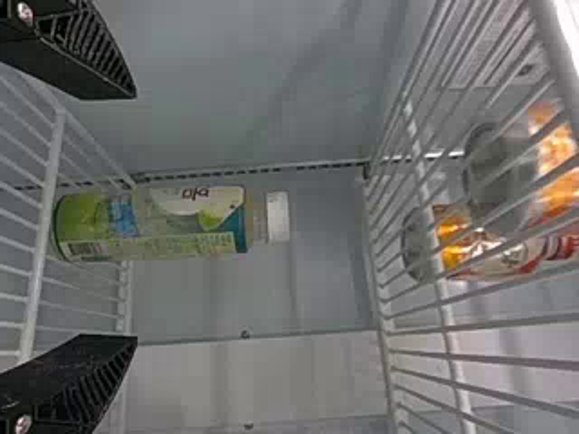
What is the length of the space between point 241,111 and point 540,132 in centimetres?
25.4

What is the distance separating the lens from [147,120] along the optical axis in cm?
35.2

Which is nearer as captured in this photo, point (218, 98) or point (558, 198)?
point (558, 198)

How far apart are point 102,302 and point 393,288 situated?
0.322m

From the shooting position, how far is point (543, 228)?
15.1cm

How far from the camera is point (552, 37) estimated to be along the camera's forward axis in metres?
0.134

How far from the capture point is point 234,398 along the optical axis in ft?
1.327

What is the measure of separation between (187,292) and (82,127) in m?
0.213

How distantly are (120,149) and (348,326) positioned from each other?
12.32 inches

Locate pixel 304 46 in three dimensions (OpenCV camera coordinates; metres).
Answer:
(0.011, -0.123, 0.281)

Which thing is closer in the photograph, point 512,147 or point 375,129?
point 512,147

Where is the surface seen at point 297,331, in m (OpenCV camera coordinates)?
(0.009, 0.130, 0.445)

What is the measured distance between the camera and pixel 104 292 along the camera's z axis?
16.36 inches

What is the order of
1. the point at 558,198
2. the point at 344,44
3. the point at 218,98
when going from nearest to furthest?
the point at 558,198
the point at 344,44
the point at 218,98

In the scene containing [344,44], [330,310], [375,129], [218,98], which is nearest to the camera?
[344,44]

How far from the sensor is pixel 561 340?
41.9 cm

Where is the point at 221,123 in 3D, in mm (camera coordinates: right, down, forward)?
(-64, -88, 368)

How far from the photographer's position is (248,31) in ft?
0.864

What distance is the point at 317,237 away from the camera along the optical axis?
1.559 feet

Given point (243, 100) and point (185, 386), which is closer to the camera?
point (243, 100)

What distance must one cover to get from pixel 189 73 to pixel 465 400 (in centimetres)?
29.7

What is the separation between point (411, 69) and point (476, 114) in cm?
11.2

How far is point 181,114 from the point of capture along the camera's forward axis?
0.348 meters
